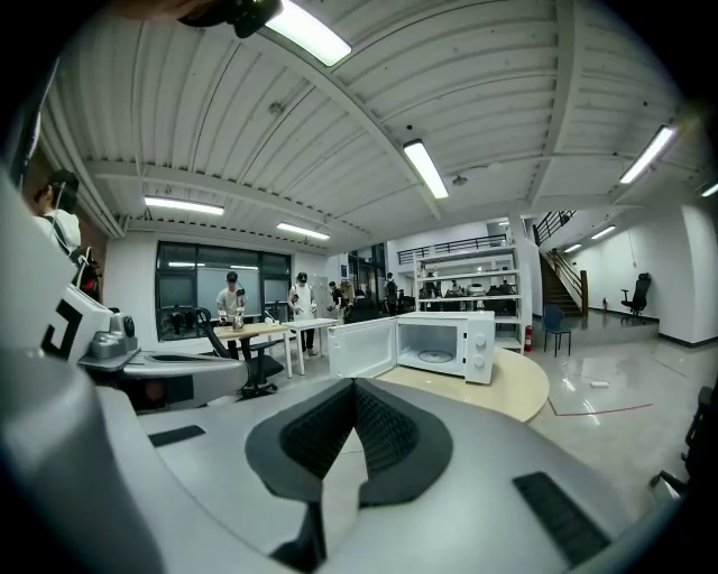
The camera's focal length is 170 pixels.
Give me the depth of the point at (316, 197). Reply in plain English. It's about 2.69 m away.
What's the spatial distance between the point at (419, 243) and the point at (385, 157)? Reply in plain English. ~4.04 m
Ranking the point at (385, 157) and the point at (229, 259) by distance from the camera, which comes out farther? Reply in plain English. That's the point at (229, 259).
Looking at this photo, is the point at (206, 303) or the point at (300, 198) farther from where the picture was taken? Reply in plain English. The more distant is the point at (206, 303).
Compare the depth of the point at (399, 355) and the point at (419, 243); which is closer to the camera? Reply in plain English. That's the point at (399, 355).
how far away is the point at (229, 259) from the point at (316, 197)
Reply in plain English. Somewhere around 2.78 m.
